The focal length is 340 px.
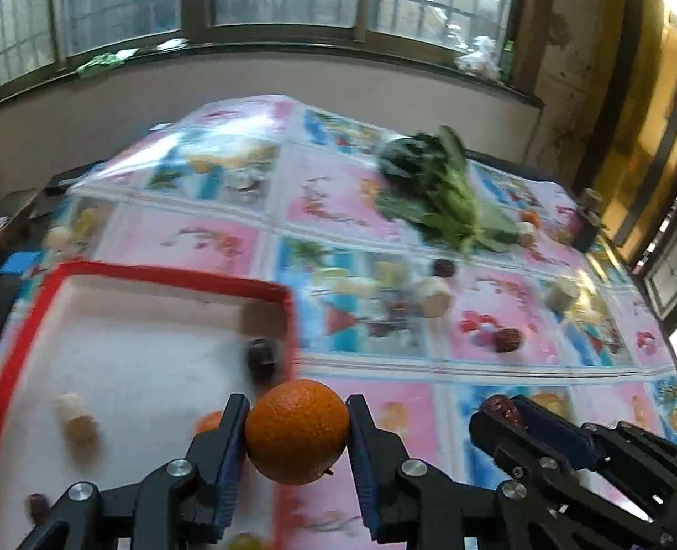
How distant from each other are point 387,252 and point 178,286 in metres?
0.19

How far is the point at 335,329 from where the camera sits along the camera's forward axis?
0.25 m

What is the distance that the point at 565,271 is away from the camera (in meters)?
0.37

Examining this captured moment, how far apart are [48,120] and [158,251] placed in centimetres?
134.2

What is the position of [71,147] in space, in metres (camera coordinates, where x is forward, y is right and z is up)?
(1.001, -1.052, 0.568)

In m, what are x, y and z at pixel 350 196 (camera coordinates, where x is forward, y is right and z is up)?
(0.374, 0.015, 0.088)

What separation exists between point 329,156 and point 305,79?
2.674 feet

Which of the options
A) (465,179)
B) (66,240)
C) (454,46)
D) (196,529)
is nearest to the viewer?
(196,529)

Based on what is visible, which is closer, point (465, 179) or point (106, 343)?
point (106, 343)

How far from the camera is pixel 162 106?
3.294ft

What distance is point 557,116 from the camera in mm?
1088

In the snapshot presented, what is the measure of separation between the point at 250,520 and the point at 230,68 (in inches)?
47.75

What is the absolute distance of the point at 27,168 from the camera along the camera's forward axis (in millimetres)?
988

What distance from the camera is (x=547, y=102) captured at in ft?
3.47

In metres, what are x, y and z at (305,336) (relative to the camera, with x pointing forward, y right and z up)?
(0.244, -0.024, -0.044)

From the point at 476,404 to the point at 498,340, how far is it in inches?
2.49

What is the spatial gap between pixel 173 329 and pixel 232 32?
1219 mm

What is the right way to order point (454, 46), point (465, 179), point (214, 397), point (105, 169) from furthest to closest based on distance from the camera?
point (454, 46), point (465, 179), point (105, 169), point (214, 397)

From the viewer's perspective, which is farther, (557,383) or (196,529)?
(557,383)

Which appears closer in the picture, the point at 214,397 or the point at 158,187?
the point at 214,397

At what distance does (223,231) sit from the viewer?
29.1 centimetres

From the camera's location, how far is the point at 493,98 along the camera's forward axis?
3.533 feet

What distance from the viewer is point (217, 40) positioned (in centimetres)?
97.4
